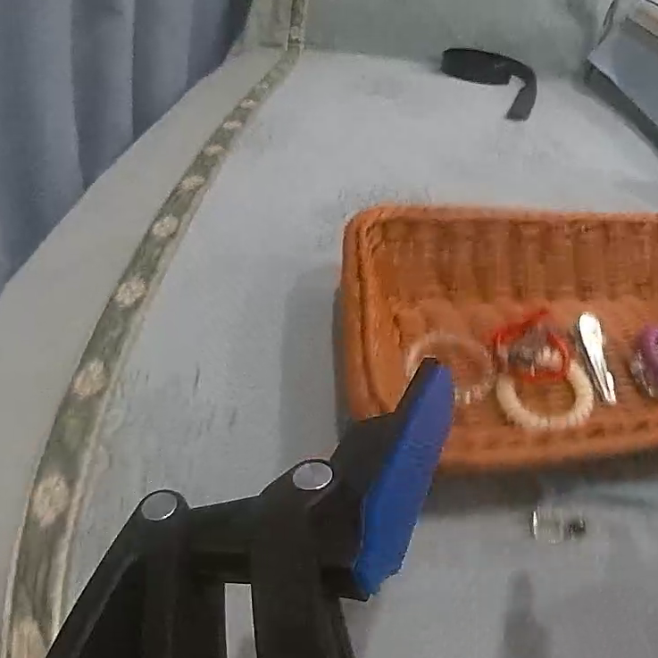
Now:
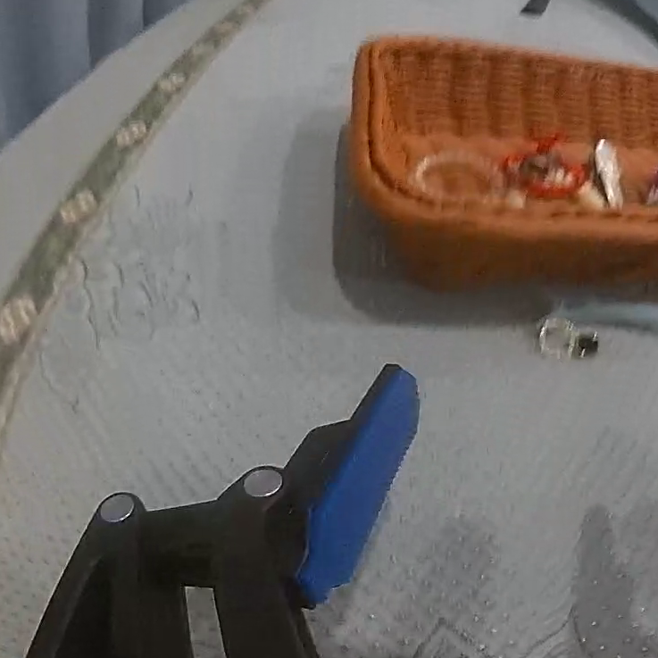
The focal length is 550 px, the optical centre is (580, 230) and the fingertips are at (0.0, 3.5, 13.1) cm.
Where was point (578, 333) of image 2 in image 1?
[567, 520]
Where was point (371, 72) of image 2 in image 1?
[360, 249]
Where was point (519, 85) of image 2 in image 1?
[505, 247]
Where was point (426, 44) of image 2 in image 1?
[412, 214]
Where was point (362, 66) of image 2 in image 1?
[350, 241]
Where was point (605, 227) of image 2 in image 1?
[589, 445]
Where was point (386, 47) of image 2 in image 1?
[373, 223]
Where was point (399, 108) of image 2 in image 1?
[389, 279]
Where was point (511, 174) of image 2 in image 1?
[500, 361]
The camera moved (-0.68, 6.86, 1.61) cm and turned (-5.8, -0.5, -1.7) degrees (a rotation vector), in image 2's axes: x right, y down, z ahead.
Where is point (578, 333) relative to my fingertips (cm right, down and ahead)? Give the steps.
Match in image 1: (567, 520)
Lens distortion: too large to triangulate
Estimated depth ≈ 24.0 cm
Right of the camera = (x - centre x) * depth / focal length = (578 - 580) * 24.0 / 550 = -0.1 cm
Down from the camera = (y - centre y) * depth / focal length = (333 - 230) * 24.0 / 550 = 4.5 cm
Offset = (right, down, depth) - fingertips = (-0.1, 4.5, 24.0) - (0.0, 3.5, 13.1) = (-0.1, 1.0, 10.9) cm
Between the fingers? no
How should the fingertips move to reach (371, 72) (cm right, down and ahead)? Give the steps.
Match in image 1: (360, 249)
Lens distortion: too large to triangulate
Estimated depth ≈ 26.4 cm
Right of the camera ≈ -10.9 cm
Down from the camera ≈ -8.2 cm
Offset = (right, down, depth) - fingertips = (-10.9, -8.2, 26.4) - (0.0, 3.5, 13.1) = (-10.9, -11.7, 13.3) cm
Between the fingers? no
